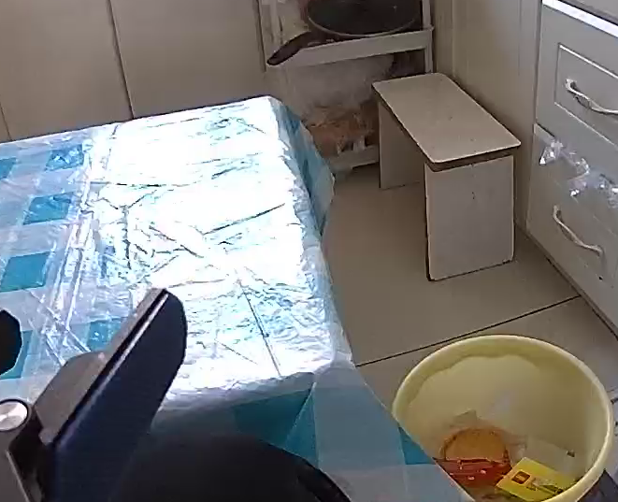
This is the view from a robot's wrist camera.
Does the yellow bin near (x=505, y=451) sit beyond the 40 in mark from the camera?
no
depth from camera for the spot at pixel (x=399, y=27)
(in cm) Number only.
121.2
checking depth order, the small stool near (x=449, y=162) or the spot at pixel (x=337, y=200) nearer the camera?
small stool near (x=449, y=162)
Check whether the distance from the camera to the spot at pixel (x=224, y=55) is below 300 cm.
yes
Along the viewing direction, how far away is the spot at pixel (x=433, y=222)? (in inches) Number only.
39.4
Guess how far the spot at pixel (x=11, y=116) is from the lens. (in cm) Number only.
138.5
